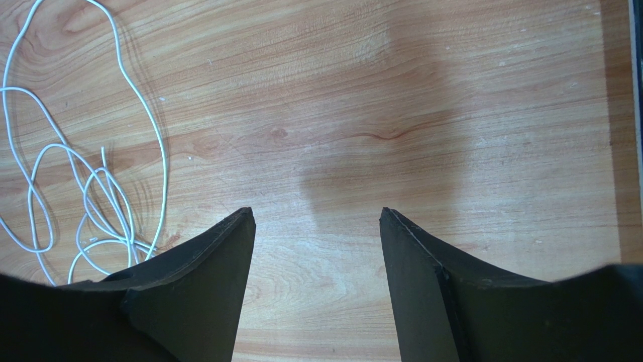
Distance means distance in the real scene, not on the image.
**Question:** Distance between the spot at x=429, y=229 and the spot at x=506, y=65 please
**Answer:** Roughly 0.084 m.

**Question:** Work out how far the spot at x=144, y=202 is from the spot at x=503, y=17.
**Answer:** Roughly 0.232 m.

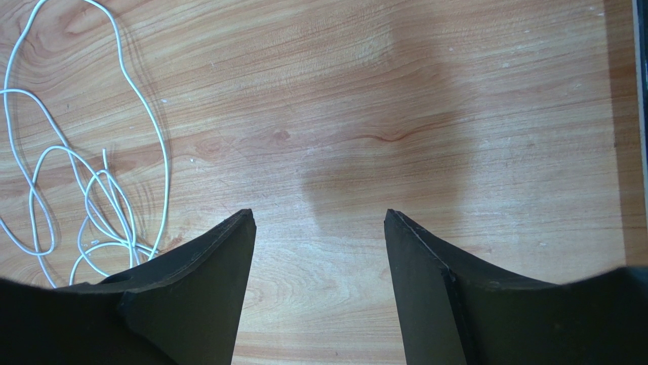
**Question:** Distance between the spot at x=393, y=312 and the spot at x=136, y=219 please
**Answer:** Roughly 0.182 m.

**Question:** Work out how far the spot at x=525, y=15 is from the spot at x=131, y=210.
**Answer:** Roughly 0.254 m.

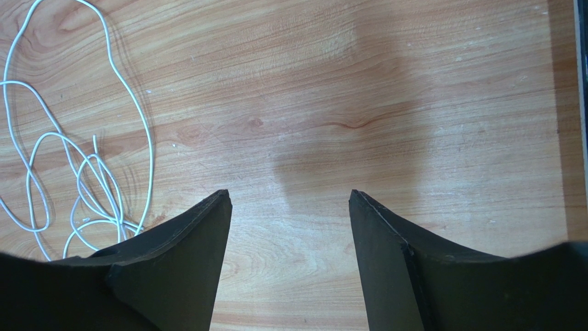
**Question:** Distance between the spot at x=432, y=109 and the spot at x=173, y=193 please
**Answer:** Roughly 0.174 m.

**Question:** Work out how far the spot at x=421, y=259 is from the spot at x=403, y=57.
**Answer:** Roughly 0.117 m.

